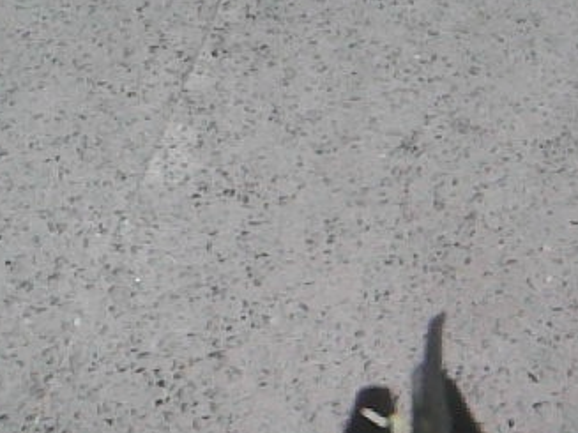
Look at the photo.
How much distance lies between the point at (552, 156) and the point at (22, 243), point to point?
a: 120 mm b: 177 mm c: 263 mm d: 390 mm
b: 177 mm
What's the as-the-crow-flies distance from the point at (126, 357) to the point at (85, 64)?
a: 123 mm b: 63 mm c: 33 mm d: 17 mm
a: 123 mm
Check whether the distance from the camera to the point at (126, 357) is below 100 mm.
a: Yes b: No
b: No
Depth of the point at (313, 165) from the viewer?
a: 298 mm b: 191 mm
a: 298 mm
